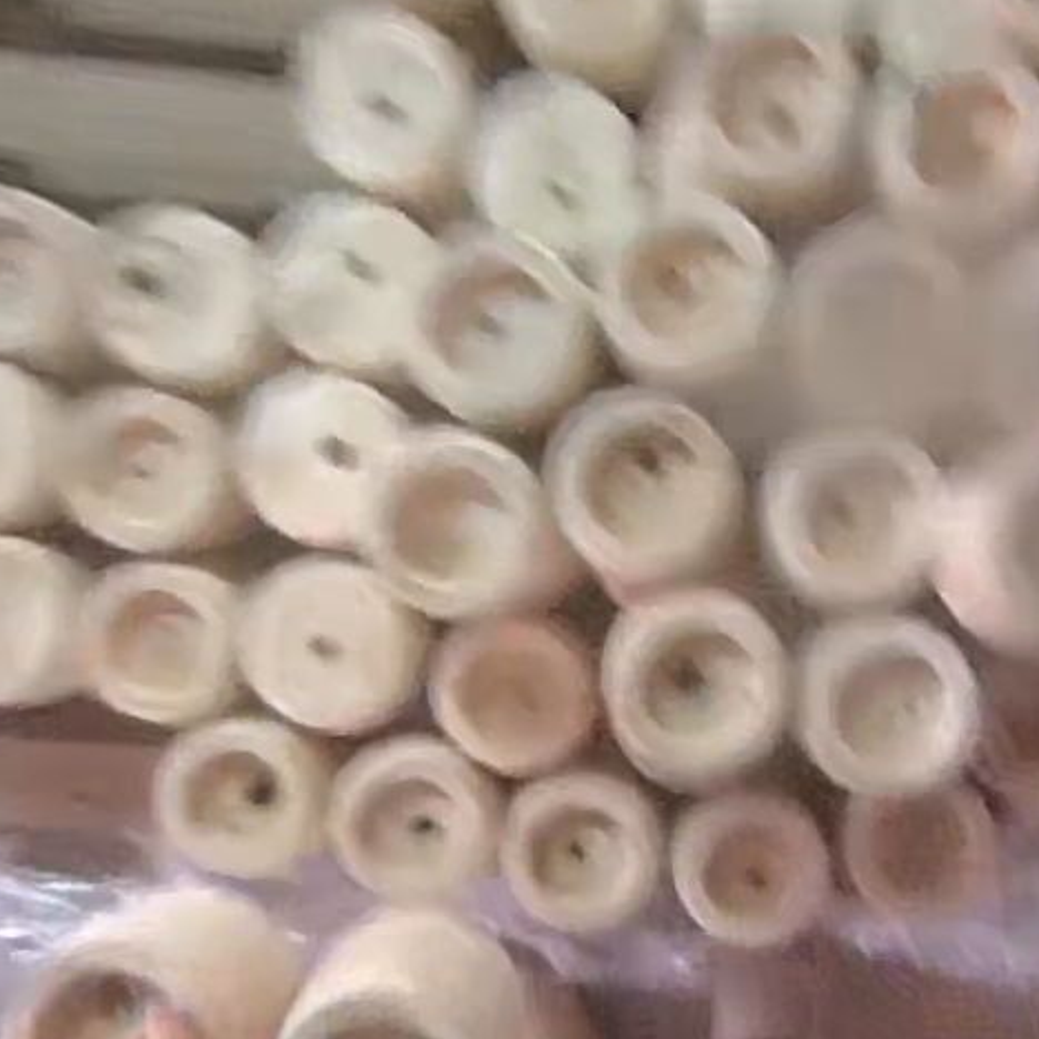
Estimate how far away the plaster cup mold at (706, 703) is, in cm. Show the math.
Opposite edges: (694, 588), (694, 793)
Real size ≈ 15.7 cm
Size in pixels = 793 - 588 = 205 px
Focal length ≈ 1270 px
Depth = focal length × real size / size in pixels = 1270 × 15.7 / 205 = 97.3 cm
